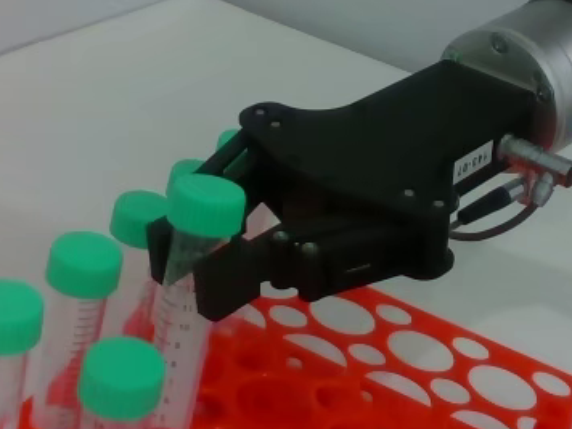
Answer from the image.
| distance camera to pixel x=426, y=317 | 0.45 m. |
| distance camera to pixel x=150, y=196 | 0.33 m. |
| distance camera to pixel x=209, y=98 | 0.72 m. |
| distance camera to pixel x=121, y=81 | 0.70 m. |
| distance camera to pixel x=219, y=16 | 0.88 m. |
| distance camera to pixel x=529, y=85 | 0.36 m. |
